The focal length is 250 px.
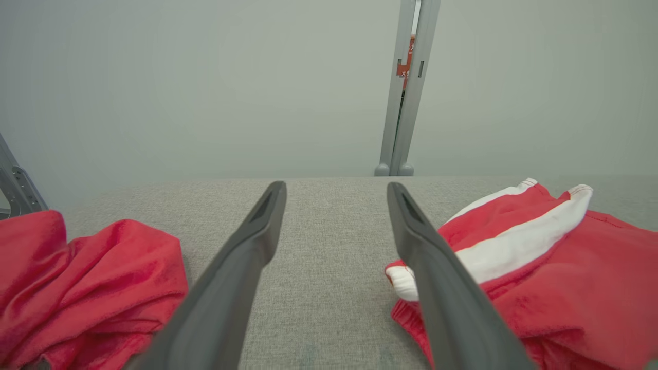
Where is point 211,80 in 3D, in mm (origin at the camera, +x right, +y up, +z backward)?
(-258, 211, -543)

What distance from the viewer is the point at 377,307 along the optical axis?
0.608 feet

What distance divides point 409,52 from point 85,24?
0.67 metres

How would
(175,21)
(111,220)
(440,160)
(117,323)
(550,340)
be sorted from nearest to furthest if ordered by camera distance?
(550,340) < (117,323) < (111,220) < (175,21) < (440,160)

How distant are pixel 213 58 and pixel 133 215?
15.00 inches

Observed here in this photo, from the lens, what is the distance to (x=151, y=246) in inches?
7.38

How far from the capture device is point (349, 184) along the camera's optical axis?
1.148ft

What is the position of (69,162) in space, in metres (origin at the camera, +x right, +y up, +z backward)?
(-0.672, 0.036, -0.619)

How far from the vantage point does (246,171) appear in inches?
25.97

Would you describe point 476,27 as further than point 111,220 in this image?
Yes

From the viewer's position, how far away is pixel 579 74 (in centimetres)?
57.2

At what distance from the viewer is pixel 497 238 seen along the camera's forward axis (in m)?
0.18

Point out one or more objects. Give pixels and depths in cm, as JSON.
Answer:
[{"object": "shorts", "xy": [554, 278], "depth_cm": 14.9}, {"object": "grey upright post", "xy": [406, 87], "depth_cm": 57.8}]

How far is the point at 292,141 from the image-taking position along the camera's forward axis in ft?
2.05

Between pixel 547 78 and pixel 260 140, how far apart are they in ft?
2.30

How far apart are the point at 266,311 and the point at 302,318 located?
1.06 inches

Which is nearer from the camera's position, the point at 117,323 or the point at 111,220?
the point at 117,323

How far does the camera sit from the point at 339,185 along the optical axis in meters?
0.35
